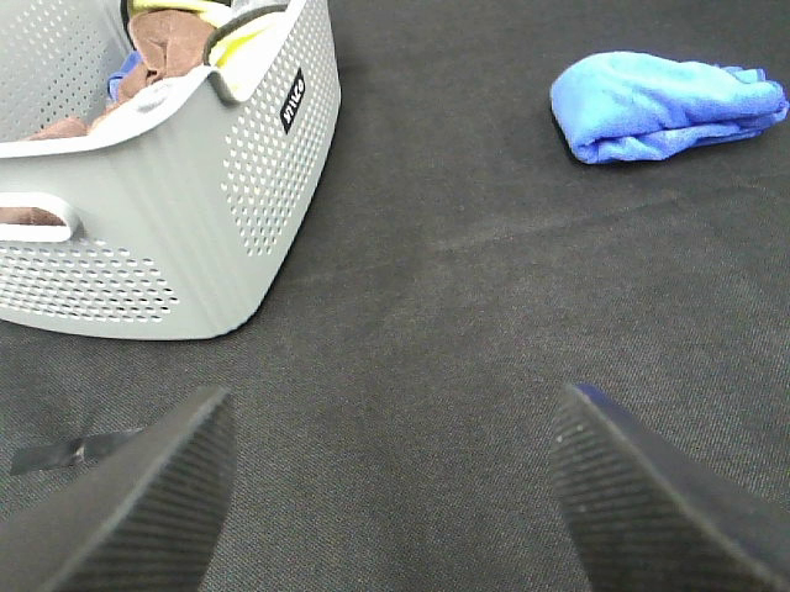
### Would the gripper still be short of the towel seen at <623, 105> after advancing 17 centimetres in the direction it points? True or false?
true

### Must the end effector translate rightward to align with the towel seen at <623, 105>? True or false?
true

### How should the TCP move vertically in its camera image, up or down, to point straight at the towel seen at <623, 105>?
up

